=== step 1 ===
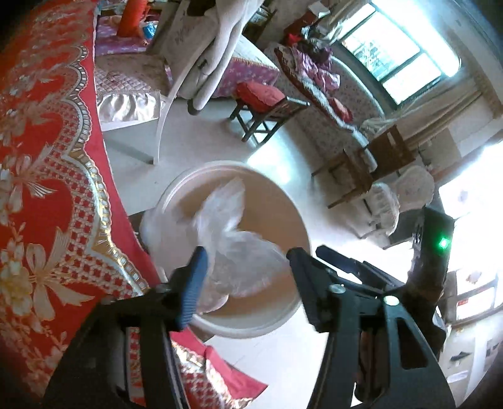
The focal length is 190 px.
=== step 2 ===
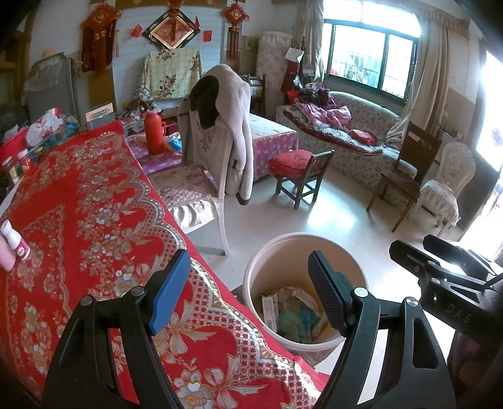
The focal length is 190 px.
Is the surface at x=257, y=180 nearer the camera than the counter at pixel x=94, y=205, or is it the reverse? The counter at pixel x=94, y=205
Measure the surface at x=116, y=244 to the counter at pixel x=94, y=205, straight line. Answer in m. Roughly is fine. 0.18 meters
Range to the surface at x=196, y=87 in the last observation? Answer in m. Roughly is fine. 0.76 meters
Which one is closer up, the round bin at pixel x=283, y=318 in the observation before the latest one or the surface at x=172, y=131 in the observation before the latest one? The round bin at pixel x=283, y=318 in the observation before the latest one
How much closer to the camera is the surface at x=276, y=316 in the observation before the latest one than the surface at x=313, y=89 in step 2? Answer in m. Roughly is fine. 2.14 meters
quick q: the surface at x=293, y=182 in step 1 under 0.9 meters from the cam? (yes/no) No
